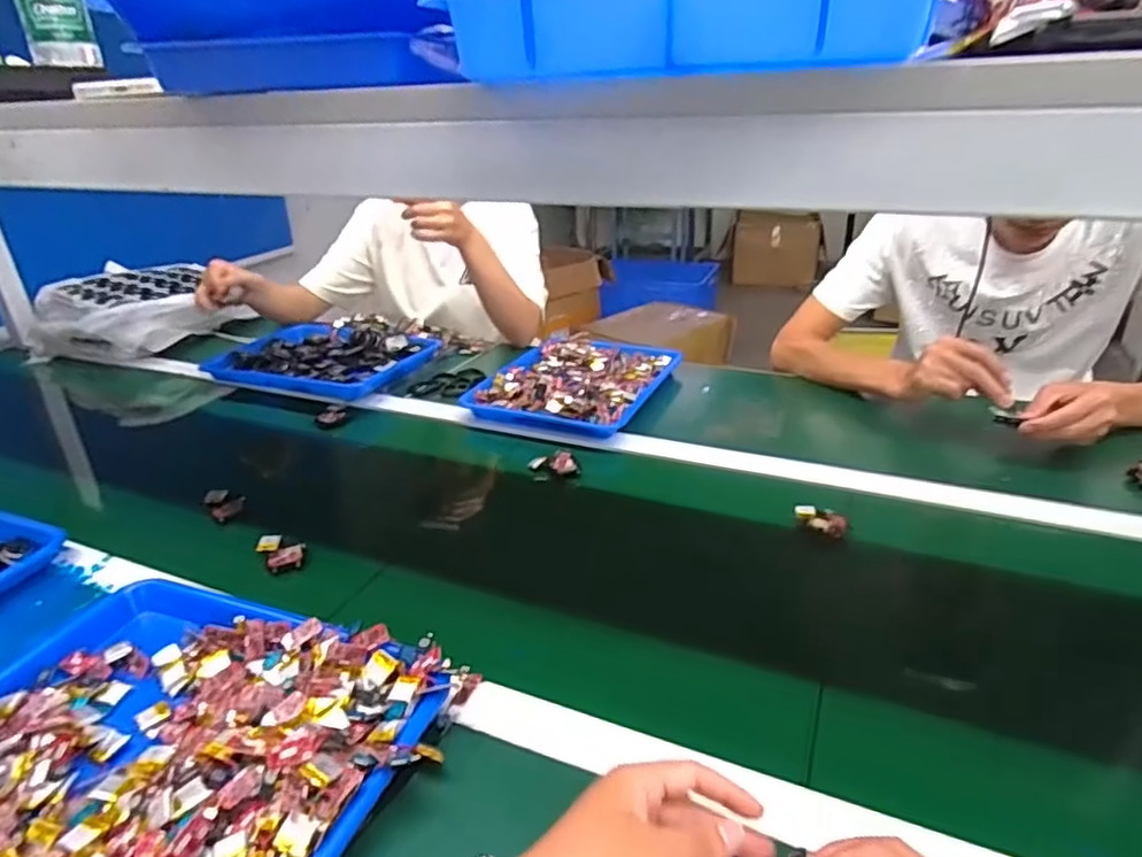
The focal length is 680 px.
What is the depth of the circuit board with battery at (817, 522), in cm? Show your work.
Edge pixels: (794, 512), (847, 529)
True span ≈ 5.9 cm
Apparent span = sqrt((847 - 794)^2 + (529 - 512)^2) = 56 px
Distance = focal length * true span / apparent span = 680 * 5.9 / 56 = 71.6 cm
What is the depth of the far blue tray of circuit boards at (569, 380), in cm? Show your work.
Edge pixels: (460, 403), (681, 356)
True span ≈ 35.0 cm
Apparent span = sqrt((681 - 460)^2 + (403 - 356)^2) = 226 px
Distance = focal length * true span / apparent span = 680 * 35.0 / 226 = 105.3 cm
